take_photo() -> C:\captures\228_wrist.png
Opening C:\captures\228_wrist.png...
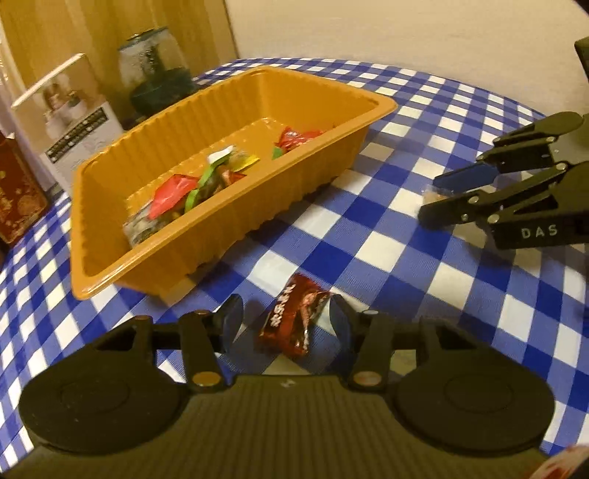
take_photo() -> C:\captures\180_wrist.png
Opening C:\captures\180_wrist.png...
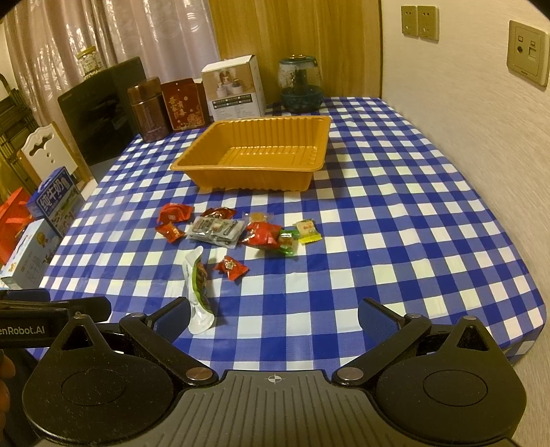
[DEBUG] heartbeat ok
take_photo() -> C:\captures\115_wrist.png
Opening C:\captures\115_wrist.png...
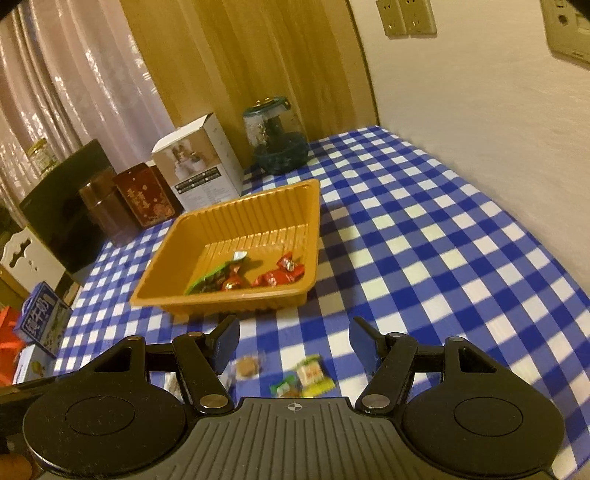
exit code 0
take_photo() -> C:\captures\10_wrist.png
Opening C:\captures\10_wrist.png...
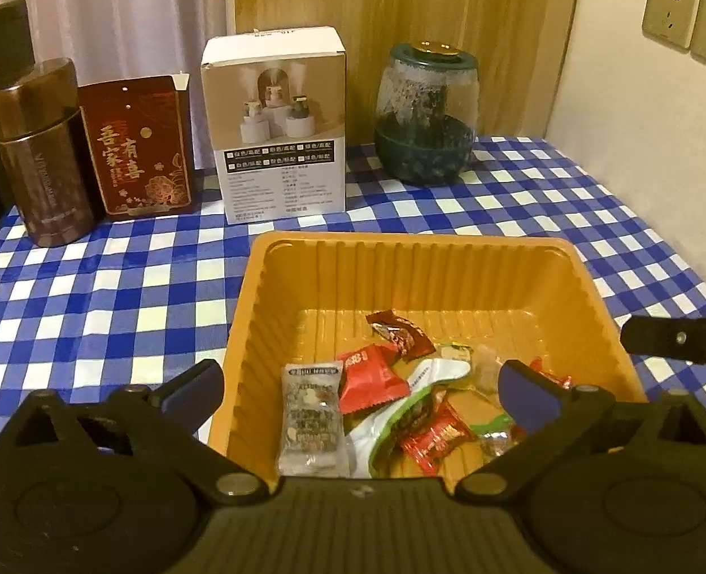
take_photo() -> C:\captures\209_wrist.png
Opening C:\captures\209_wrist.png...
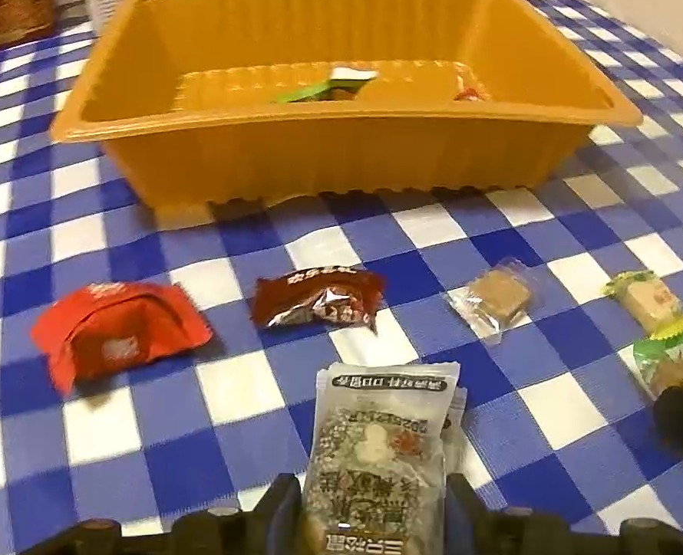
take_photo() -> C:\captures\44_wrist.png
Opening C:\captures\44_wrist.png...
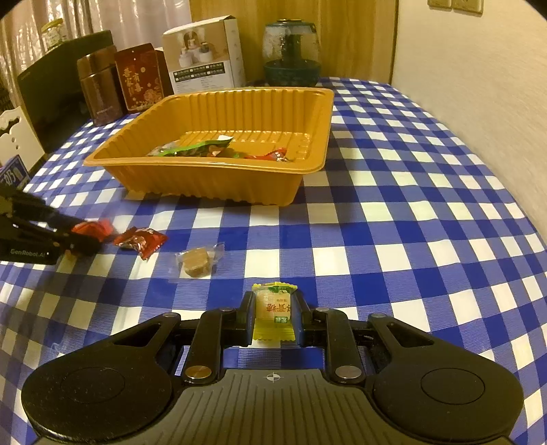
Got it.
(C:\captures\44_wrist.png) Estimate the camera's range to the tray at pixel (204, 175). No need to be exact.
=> From the lens, the tray at pixel (204, 175) is about 9 in away.
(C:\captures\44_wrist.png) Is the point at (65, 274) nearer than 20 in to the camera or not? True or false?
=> True.
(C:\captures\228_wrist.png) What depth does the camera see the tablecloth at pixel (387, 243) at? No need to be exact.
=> Measured from the camera, the tablecloth at pixel (387, 243) is 7 in away.
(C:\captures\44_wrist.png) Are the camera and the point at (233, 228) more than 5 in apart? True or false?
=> True.
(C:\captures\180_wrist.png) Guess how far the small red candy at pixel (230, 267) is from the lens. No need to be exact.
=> The depth at the small red candy at pixel (230, 267) is 13 in.
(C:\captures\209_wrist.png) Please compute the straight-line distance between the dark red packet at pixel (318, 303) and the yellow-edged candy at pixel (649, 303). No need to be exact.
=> Measured in 3D, the distance from the dark red packet at pixel (318, 303) to the yellow-edged candy at pixel (649, 303) is 6 in.
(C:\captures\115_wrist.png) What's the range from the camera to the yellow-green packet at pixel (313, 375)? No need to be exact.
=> The camera sees the yellow-green packet at pixel (313, 375) at a depth of 10 in.
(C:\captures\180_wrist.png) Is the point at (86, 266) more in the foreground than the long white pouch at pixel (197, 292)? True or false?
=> False.
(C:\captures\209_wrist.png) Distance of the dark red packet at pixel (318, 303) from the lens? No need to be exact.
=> By my estimate, the dark red packet at pixel (318, 303) is 9 in from the camera.
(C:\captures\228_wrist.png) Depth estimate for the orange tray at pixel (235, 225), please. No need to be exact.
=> The depth at the orange tray at pixel (235, 225) is 8 in.
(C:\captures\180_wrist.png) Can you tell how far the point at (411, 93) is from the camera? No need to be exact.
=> Seen from the camera, the point at (411, 93) lies at a depth of 21 in.
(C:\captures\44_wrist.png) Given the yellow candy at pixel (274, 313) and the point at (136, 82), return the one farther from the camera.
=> Of the pair the yellow candy at pixel (274, 313) and the point at (136, 82), the one farther out is the point at (136, 82).
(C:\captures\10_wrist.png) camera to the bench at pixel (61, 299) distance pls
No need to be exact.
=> The depth of the bench at pixel (61, 299) is 14 in.
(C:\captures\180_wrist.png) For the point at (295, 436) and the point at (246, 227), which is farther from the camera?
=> Ranking the point at (295, 436) and the point at (246, 227) by depth, the farther comes out as the point at (246, 227).
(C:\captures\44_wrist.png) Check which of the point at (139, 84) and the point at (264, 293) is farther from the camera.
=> As for the point at (139, 84) and the point at (264, 293), the farther away is the point at (139, 84).
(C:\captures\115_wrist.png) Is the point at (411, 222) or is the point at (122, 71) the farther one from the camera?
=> Seen from the camera, of the point at (411, 222) and the point at (122, 71) the further one is the point at (122, 71).
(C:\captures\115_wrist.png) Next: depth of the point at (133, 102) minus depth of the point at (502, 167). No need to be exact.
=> The depth gap between the point at (502, 167) and the farther point at (133, 102) is 34 in.
